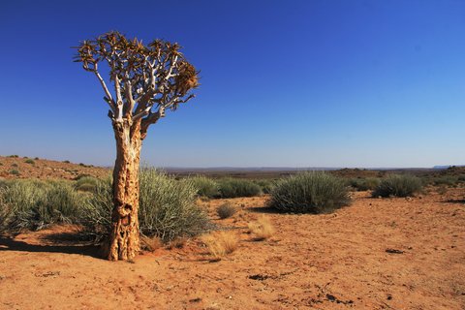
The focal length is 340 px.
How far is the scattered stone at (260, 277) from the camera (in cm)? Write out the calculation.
Edges: (248, 276), (269, 277)
Real size ~ 29.6 cm
Apparent size = sqrt((269 - 248)**2 + (277 - 276)**2) = 21 px
Depth = focal length * real size / apparent size = 340 * 29.6 / 21 = 479.2 cm
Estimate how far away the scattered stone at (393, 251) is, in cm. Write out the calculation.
Edges: (385, 250), (403, 251)
Real size ~ 35.3 cm
Apparent size = sqrt((403 - 385)**2 + (251 - 250)**2) = 18 px
Depth = focal length * real size / apparent size = 340 * 35.3 / 18 = 666.8 cm
